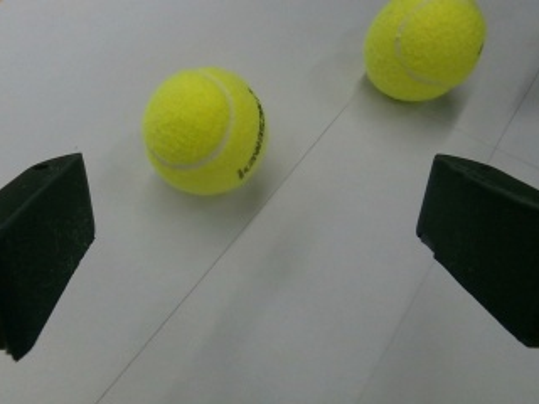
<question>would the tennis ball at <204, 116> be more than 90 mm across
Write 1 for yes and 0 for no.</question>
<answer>0</answer>
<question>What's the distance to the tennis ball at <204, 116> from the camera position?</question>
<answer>~165 mm.</answer>
